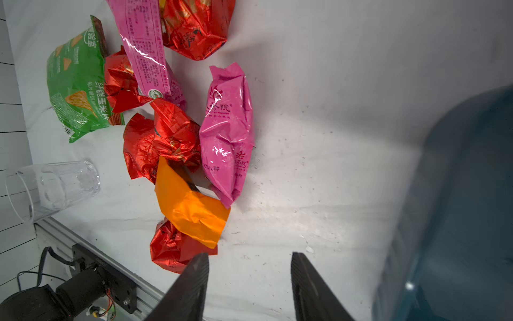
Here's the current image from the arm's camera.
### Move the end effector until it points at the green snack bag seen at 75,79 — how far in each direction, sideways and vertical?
Left by 234 mm, up by 71 mm

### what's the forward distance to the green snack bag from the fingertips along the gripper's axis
Roughly 192 mm

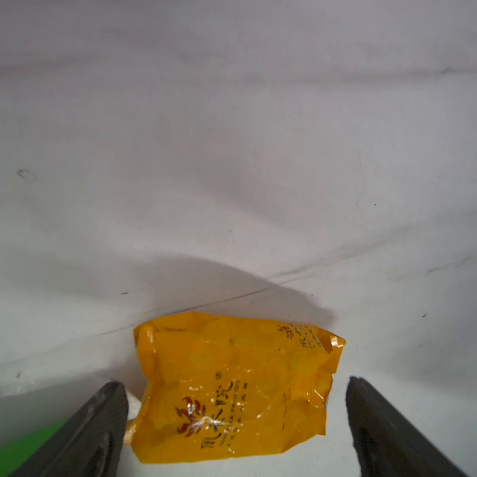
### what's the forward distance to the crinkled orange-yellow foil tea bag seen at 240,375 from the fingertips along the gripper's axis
Roughly 15 mm

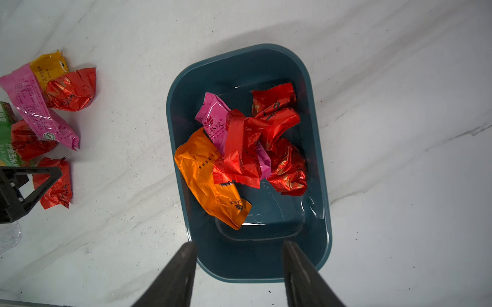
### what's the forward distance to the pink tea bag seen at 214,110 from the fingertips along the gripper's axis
Roughly 153 mm

